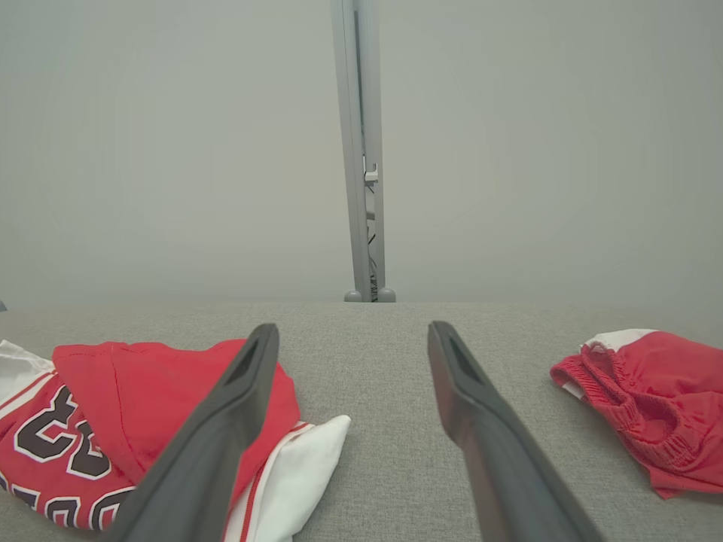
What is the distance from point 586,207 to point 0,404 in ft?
2.781

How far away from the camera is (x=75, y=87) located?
0.695m

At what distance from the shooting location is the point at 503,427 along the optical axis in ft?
0.231

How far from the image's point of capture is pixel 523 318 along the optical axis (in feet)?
1.474

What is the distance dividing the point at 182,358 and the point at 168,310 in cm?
22.8

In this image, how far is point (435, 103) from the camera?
663 mm

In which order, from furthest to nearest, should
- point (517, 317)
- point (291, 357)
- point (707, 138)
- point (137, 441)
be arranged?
1. point (707, 138)
2. point (517, 317)
3. point (291, 357)
4. point (137, 441)

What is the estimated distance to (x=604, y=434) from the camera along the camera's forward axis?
0.904 feet

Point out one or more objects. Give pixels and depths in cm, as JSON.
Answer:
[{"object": "garment", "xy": [116, 406], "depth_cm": 23.3}]

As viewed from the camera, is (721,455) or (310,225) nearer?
(721,455)

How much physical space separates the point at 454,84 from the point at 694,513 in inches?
24.88

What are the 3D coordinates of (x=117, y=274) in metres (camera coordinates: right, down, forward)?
(-0.575, 0.008, 0.857)

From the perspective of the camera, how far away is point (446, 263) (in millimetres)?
781

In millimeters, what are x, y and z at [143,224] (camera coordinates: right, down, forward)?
(-473, -100, 798)

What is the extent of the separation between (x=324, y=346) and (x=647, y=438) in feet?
0.918

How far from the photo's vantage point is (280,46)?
644mm

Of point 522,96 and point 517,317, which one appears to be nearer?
point 517,317

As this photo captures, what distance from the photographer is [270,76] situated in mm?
664
